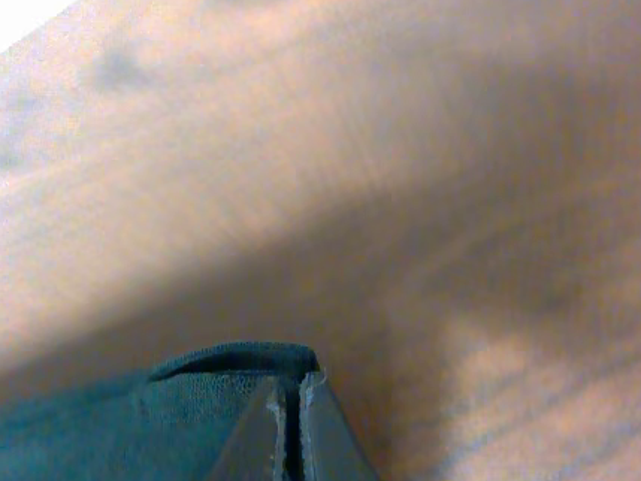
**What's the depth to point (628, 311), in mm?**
151

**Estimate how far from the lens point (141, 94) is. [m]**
0.248

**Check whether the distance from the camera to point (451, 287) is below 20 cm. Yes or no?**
Yes.

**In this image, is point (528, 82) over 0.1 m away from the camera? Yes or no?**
Yes.

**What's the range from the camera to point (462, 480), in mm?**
157

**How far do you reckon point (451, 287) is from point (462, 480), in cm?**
6.2

